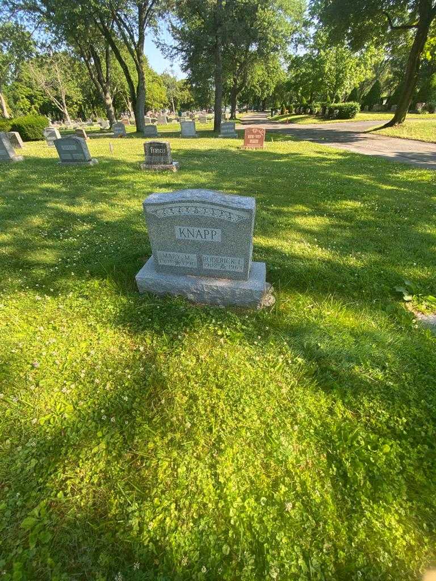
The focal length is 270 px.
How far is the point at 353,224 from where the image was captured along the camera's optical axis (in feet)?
18.7

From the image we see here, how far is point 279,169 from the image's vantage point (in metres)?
10.3

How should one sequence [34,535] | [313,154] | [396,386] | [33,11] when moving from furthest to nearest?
[33,11] → [313,154] → [396,386] → [34,535]

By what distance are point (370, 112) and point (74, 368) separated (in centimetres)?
5108

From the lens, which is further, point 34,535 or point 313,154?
point 313,154

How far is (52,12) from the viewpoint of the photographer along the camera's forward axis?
17.7 metres

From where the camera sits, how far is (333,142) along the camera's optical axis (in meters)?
17.8

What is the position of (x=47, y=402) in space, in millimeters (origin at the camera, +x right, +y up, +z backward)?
(-1540, -1015, -2406)

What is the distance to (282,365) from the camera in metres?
2.72

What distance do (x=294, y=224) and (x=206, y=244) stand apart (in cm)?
313

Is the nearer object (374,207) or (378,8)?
(374,207)

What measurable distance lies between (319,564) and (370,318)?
245 cm

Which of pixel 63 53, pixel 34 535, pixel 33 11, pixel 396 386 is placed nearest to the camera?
pixel 34 535

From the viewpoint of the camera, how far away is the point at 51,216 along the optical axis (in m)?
6.13

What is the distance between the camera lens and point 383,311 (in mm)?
3346

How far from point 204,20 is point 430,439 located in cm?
2686

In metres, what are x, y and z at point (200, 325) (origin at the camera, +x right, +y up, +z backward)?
(-0.21, -0.43, -3.18)

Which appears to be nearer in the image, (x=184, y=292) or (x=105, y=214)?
(x=184, y=292)

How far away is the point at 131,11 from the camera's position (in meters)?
18.9

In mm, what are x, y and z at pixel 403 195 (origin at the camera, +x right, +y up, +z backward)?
(5111, 2614, -7305)

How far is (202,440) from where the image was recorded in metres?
2.15

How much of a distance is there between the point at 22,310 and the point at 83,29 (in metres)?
24.9

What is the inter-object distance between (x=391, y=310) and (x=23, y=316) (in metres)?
4.62
